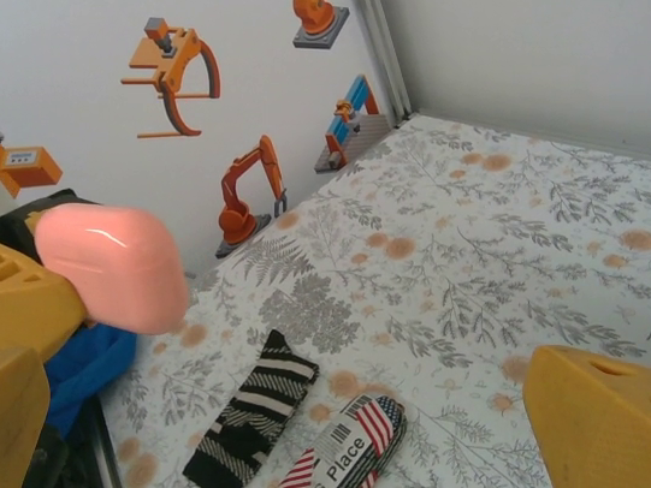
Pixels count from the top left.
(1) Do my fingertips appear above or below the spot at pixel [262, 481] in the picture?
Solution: above
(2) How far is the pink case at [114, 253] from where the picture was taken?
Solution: approximately 5.6in
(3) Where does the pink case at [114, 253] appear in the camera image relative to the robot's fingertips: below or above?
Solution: above
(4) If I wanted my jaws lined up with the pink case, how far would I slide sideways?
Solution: 2.0in to the left
